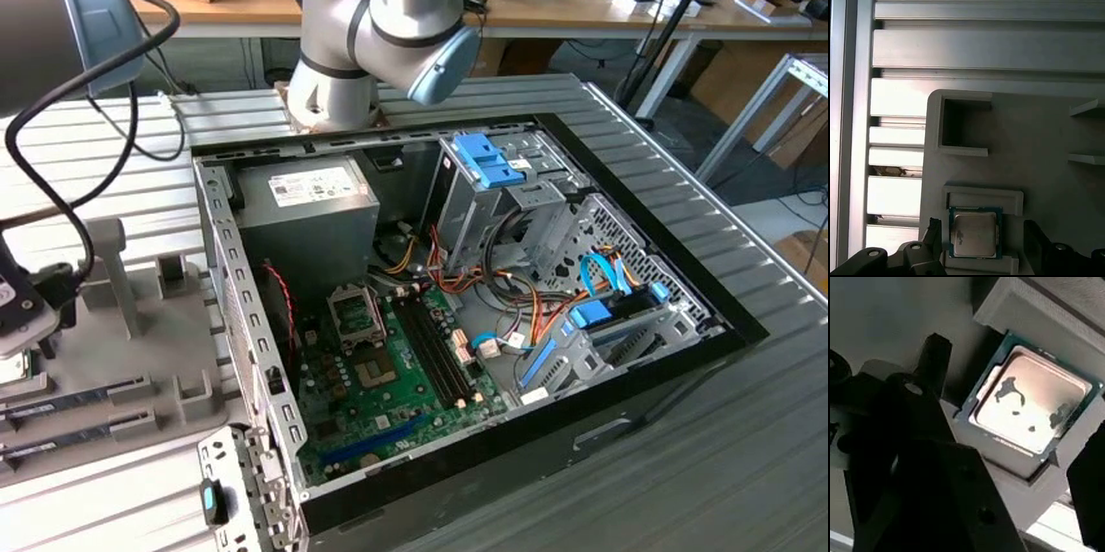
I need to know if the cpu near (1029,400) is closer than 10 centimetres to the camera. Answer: No
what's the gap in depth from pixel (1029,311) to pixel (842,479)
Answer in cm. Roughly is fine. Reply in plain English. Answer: Just about 5 centimetres.
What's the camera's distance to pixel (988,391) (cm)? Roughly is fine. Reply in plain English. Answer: I'd say 15 centimetres.
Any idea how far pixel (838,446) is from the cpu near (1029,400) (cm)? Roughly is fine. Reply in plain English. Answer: The distance is about 7 centimetres.
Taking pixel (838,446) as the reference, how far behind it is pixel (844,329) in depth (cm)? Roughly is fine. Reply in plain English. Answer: My estimate is 5 centimetres.
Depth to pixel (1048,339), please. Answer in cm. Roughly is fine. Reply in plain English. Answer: The camera is 15 centimetres from pixel (1048,339).
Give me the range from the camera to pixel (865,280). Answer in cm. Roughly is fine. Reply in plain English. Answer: I'd estimate 15 centimetres.
